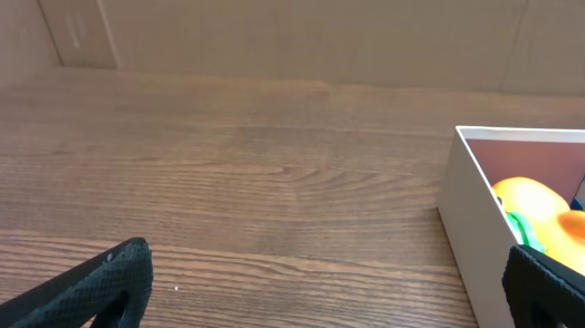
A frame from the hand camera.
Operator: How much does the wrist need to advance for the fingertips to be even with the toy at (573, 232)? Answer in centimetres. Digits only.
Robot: 11.4
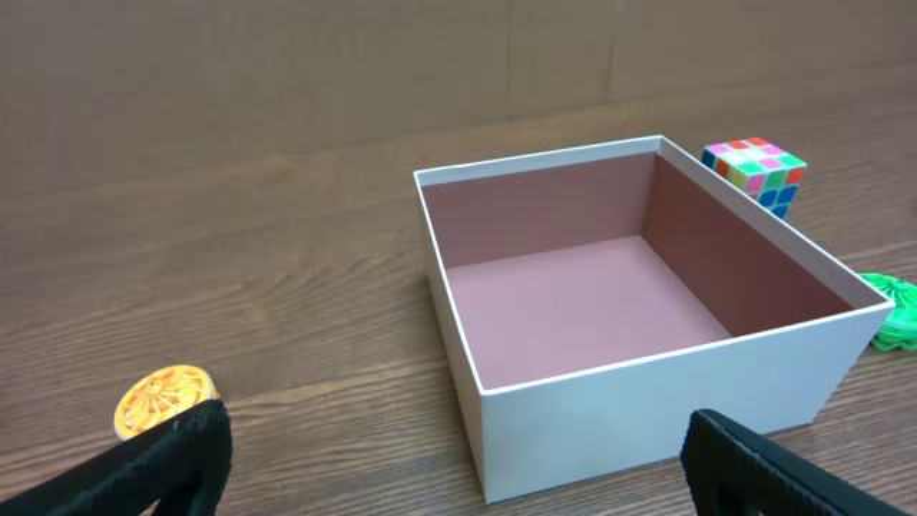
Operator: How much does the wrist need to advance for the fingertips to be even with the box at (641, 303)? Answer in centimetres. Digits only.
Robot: 21.7
